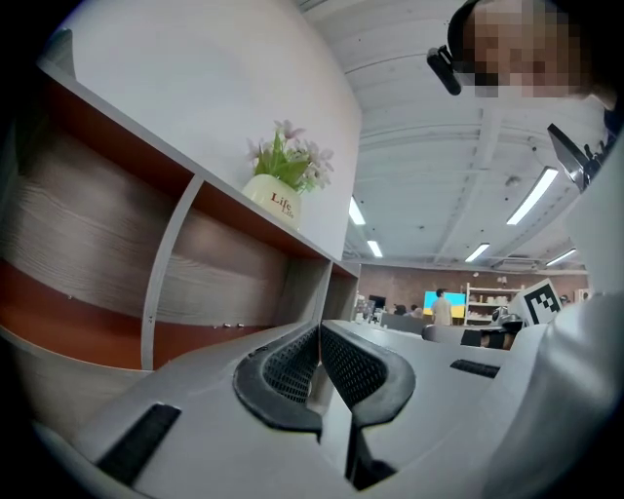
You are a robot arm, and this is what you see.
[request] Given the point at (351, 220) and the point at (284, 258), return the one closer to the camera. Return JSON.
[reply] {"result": "point at (284, 258)"}
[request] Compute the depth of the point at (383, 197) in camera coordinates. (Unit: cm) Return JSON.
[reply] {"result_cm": 238}
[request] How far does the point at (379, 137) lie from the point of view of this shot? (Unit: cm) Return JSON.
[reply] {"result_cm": 140}
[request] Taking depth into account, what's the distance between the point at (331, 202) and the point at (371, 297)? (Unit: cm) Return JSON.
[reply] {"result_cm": 474}
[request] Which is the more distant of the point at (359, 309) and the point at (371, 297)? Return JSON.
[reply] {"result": "point at (371, 297)"}
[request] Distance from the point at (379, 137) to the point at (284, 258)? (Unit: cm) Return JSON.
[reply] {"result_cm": 185}
